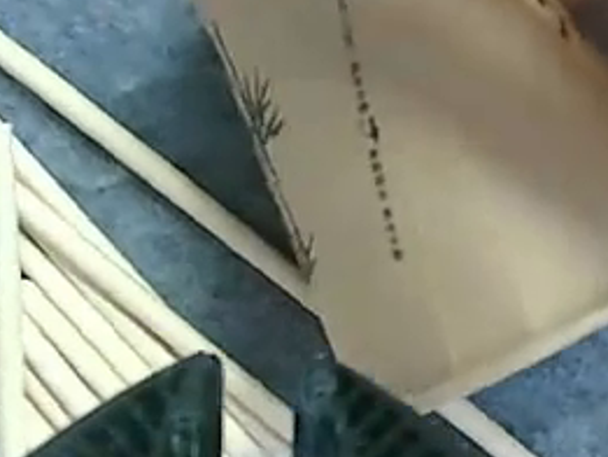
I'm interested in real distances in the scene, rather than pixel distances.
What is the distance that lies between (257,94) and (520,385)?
0.299 feet

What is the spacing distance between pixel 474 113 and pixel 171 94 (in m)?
0.077

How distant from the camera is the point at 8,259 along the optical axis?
196mm

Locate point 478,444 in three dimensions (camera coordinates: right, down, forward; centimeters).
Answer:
(3.6, 4.4, 21.9)

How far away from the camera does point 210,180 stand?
0.710 ft

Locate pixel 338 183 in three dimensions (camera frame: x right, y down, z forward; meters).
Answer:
(0.006, -0.007, 0.169)

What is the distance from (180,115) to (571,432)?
106 mm

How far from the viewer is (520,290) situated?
157 millimetres

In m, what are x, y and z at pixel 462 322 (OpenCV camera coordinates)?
(0.024, 0.014, 0.159)

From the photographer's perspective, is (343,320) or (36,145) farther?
(36,145)

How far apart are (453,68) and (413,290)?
3.5 centimetres

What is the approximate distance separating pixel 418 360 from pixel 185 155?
0.077 m

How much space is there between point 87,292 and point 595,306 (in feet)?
0.329

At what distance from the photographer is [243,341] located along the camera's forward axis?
21.7 centimetres

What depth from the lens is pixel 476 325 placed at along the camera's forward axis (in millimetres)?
158

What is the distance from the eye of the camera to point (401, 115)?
0.536 feet

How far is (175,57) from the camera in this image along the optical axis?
8.49 inches

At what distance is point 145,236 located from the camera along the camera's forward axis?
0.215m

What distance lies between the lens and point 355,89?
167 mm

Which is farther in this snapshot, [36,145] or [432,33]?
[36,145]
